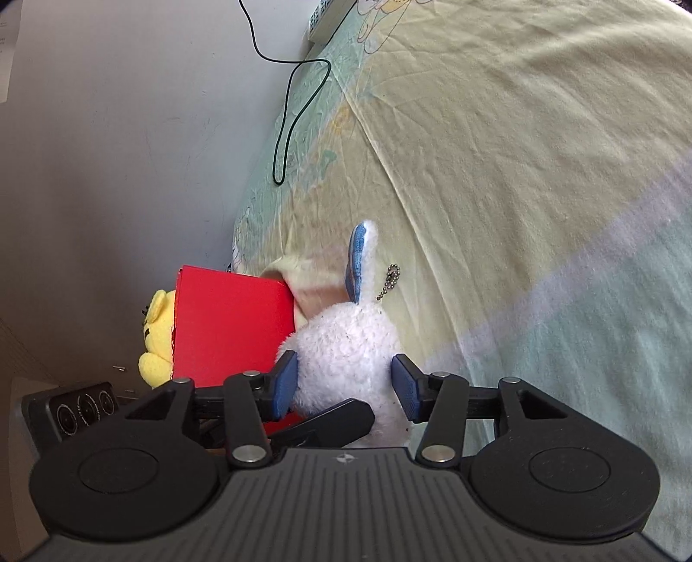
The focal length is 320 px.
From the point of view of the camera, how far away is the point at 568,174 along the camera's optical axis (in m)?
0.107

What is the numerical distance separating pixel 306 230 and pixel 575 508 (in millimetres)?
340

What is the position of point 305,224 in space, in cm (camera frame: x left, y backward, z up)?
(4.7, -35.5, 6.3)

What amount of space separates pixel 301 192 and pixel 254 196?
0.286m

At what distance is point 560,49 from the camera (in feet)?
0.336

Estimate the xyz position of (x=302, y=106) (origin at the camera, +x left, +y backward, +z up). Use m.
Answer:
(0.071, -0.456, 0.275)

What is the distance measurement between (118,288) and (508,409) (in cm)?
125.7

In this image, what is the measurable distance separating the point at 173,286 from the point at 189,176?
49.7 cm

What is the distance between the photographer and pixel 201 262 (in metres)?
0.948

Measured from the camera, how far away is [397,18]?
0.243 metres

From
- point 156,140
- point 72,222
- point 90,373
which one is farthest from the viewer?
point 90,373

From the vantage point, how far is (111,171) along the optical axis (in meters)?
0.594

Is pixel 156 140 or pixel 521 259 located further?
pixel 156 140

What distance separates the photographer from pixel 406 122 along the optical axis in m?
0.215

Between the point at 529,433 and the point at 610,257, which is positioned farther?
the point at 610,257

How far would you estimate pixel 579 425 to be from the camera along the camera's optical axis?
0.056 metres

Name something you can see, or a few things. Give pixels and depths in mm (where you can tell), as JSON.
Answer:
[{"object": "small ball chain", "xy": [389, 281]}, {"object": "yellow plush toy", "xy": [158, 341], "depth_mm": 260}, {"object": "red box", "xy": [229, 329], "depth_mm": 295}]

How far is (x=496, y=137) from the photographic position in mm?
143
